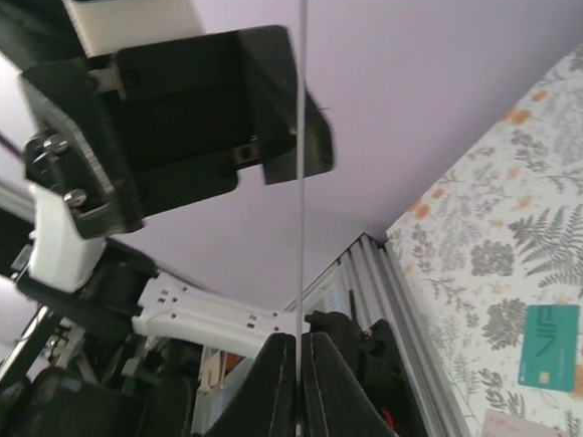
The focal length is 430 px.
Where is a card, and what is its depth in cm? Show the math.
Pixel: (550, 341)
Edge pixels: (545, 388), (552, 305)
Size in pixels = √((552 − 545)² + (388 − 305)²) = 83 px
True size ≈ 8.3 cm
Depth = focal length × true size ÷ size in pixels = 430 × 8.3 ÷ 83 = 43.0 cm
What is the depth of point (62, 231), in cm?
37.3
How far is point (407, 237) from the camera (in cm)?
70.5
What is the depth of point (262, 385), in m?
0.067
